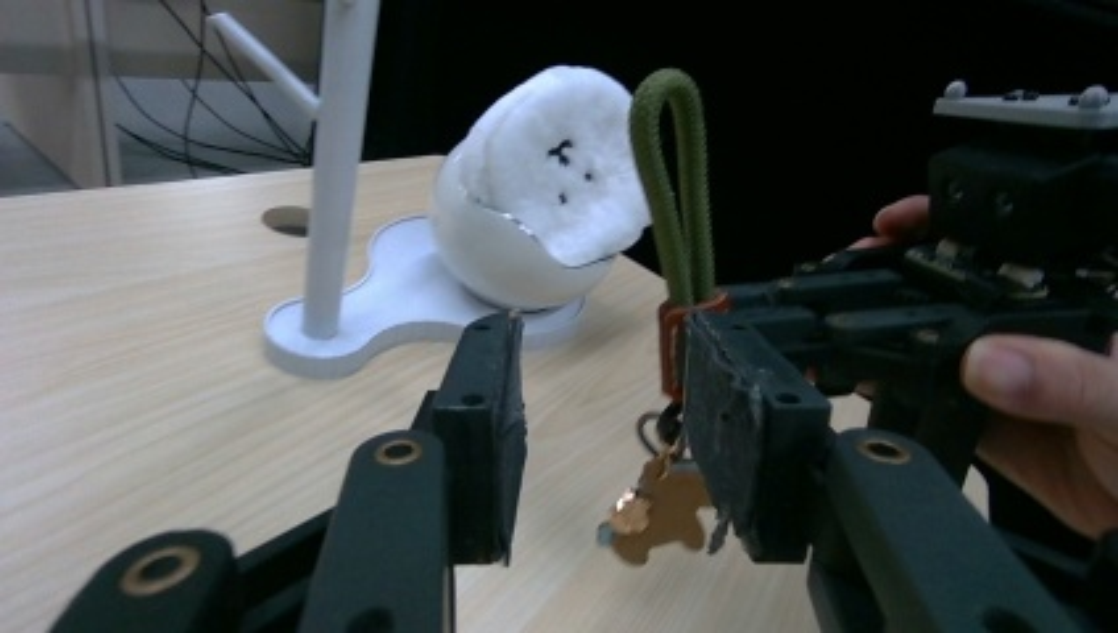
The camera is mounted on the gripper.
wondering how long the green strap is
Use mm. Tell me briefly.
around 66 mm

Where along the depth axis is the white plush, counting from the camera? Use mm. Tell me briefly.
Depth: 363 mm.

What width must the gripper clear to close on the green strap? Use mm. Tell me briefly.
Probably around 17 mm.

